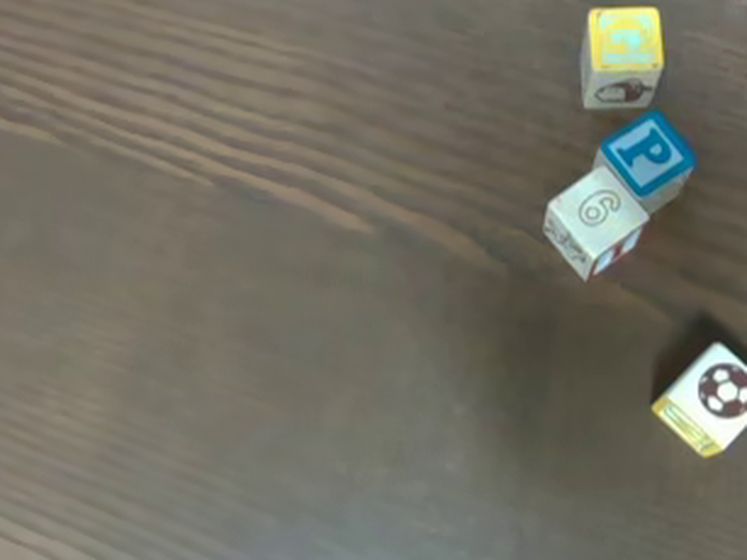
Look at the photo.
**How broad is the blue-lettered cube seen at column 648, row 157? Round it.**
Looks like 3 centimeters.

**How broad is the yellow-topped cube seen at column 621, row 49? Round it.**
3 centimeters

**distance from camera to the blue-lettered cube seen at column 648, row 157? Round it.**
The camera is 32 centimeters from the blue-lettered cube seen at column 648, row 157.

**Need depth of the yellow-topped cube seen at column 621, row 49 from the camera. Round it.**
I'd estimate 33 centimeters.

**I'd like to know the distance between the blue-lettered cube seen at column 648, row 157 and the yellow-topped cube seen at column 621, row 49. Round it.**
5 centimeters

